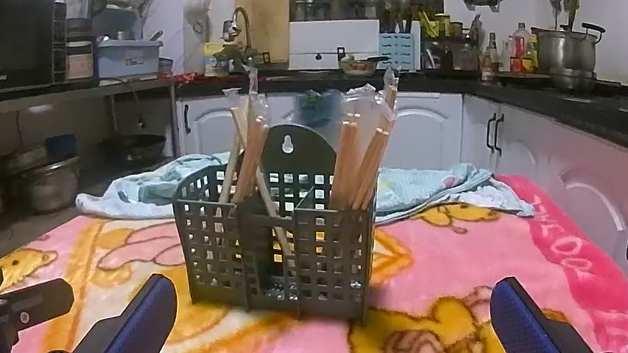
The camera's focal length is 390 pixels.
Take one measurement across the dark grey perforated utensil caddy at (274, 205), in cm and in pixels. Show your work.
Actual span ≈ 17.4 cm
Endpoints: (267, 309), (280, 125)
Span in the image = √((280 − 267)² + (309 − 125)²) = 184 px
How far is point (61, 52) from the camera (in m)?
0.93
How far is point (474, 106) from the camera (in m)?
1.38
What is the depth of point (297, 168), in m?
0.37
